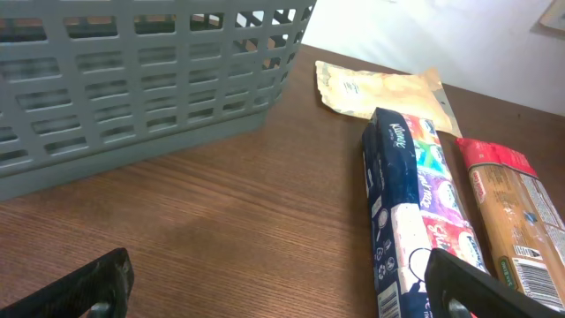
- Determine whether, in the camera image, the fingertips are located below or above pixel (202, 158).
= below
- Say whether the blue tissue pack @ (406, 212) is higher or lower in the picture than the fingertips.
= higher
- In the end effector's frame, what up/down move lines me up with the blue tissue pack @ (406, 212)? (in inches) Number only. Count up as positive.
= -2.7
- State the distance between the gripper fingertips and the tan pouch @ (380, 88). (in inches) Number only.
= 17.4
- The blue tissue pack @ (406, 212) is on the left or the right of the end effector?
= right
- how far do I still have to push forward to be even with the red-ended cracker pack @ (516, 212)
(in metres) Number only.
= 0.179
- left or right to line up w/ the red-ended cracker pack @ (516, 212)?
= right
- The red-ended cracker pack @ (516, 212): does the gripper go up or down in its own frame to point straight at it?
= down
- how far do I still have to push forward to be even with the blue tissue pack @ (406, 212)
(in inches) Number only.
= 4.9
